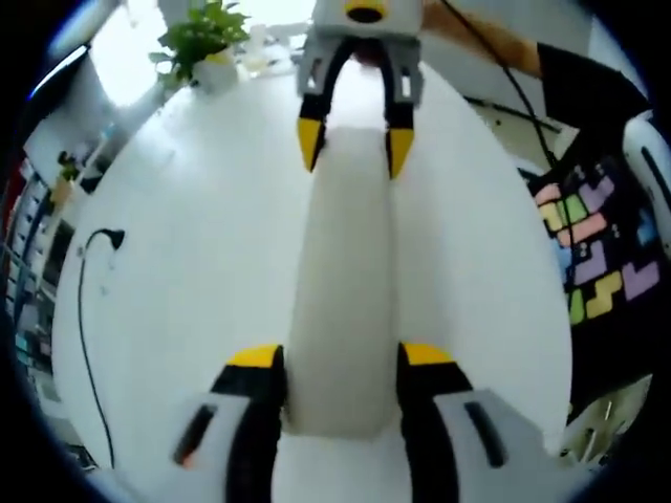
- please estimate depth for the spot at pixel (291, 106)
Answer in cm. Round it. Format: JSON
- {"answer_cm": 31}
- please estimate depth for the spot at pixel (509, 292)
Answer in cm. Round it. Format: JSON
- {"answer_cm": 14}
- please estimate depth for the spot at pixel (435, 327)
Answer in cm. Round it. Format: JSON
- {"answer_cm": 14}
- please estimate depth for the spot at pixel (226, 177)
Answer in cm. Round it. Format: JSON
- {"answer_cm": 24}
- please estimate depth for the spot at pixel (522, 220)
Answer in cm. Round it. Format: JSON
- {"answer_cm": 17}
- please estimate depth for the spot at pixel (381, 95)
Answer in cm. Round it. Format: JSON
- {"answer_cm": 30}
